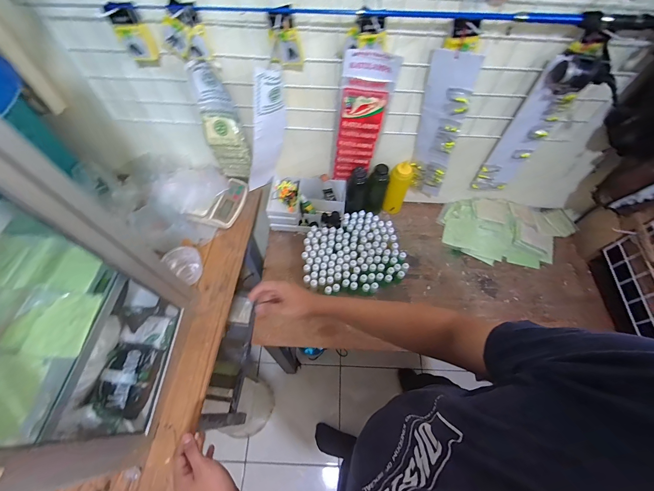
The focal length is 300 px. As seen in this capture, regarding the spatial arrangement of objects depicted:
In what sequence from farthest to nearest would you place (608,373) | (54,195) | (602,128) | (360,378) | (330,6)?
(360,378) → (602,128) → (330,6) → (54,195) → (608,373)

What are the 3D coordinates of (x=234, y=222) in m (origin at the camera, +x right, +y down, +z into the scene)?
(-0.264, -0.067, 0.849)

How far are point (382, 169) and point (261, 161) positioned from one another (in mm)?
336

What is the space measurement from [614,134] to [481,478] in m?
0.822

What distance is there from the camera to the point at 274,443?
130.0cm

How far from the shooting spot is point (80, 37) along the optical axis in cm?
59.7

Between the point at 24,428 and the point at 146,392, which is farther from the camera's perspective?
the point at 146,392

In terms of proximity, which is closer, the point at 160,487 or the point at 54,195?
the point at 54,195

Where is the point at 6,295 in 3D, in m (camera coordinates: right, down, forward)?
(-0.510, 0.079, 0.473)

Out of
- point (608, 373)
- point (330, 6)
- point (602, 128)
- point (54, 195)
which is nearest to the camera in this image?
point (608, 373)

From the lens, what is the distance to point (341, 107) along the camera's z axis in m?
0.698

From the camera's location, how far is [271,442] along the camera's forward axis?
4.250 feet

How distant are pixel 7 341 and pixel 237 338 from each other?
0.747 metres

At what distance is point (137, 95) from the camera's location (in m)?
0.713

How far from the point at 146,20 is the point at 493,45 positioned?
0.675 metres

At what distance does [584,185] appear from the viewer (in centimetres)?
84.5

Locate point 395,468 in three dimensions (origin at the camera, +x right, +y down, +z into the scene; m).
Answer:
(0.075, 0.244, 0.325)

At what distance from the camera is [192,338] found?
0.707 m

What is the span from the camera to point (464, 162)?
0.889 m

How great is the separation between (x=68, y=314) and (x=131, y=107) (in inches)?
20.77

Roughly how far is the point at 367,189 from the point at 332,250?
0.681 feet

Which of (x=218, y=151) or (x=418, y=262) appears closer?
(x=218, y=151)

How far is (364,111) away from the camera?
0.686m
